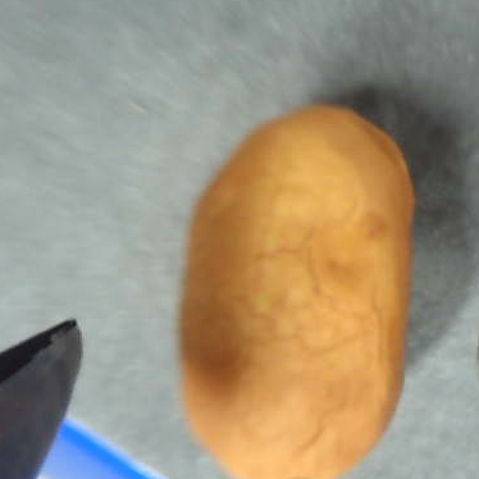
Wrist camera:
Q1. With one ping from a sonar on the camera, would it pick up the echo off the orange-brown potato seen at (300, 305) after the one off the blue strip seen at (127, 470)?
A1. no

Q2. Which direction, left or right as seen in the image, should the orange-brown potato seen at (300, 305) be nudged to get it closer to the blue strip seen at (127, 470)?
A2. left

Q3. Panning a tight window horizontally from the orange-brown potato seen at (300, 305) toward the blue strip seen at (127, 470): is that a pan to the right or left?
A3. left

